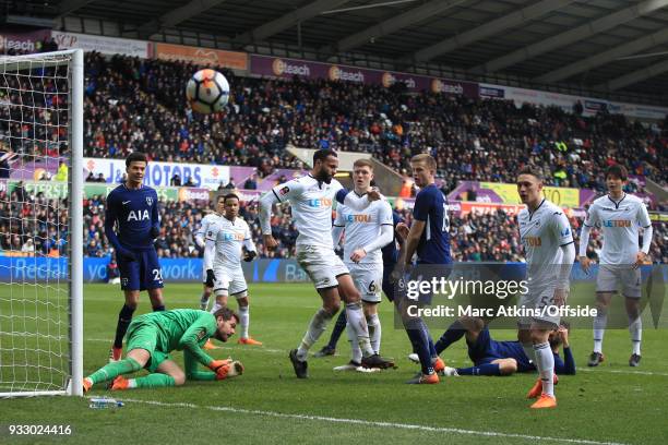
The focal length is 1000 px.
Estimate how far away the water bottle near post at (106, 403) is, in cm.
775.4
